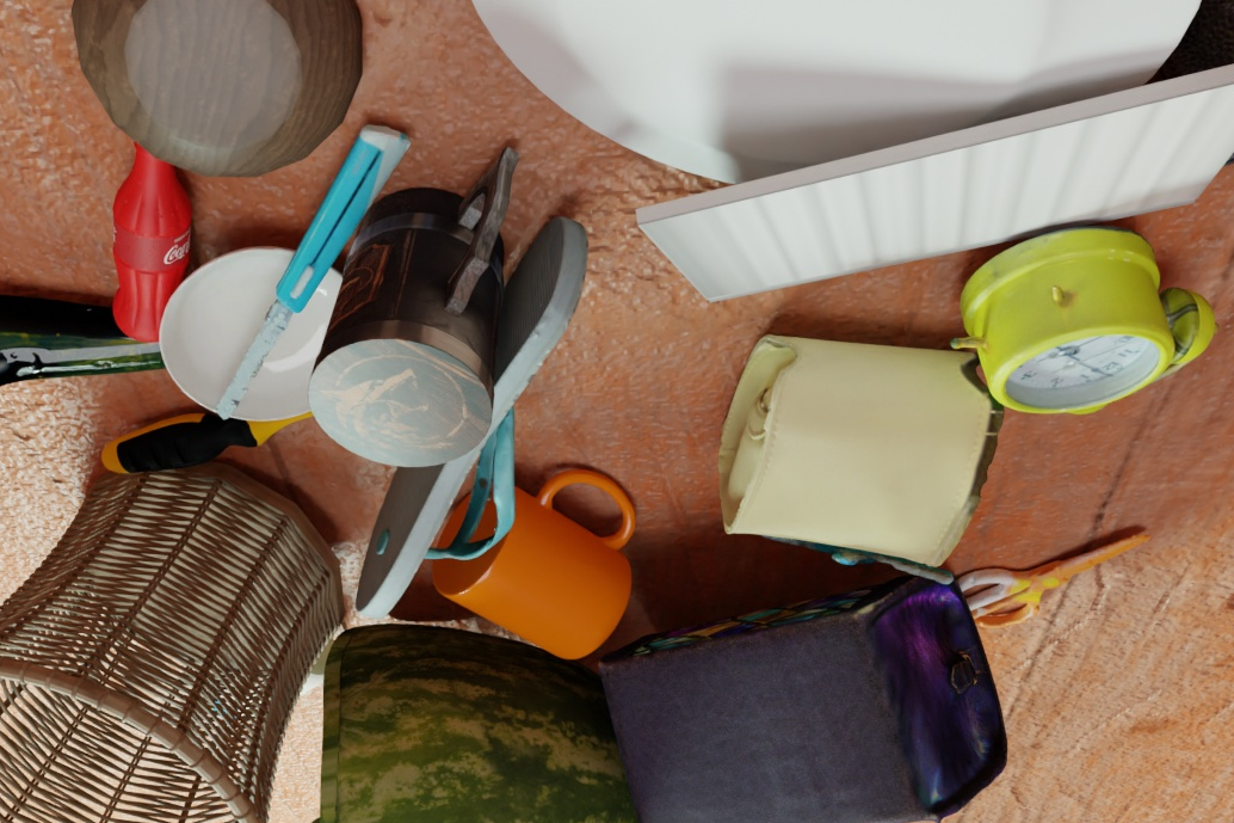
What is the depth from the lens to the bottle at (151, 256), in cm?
52.6
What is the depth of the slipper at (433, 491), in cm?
57.9
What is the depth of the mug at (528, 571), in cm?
66.5
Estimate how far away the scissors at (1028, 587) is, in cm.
68.2
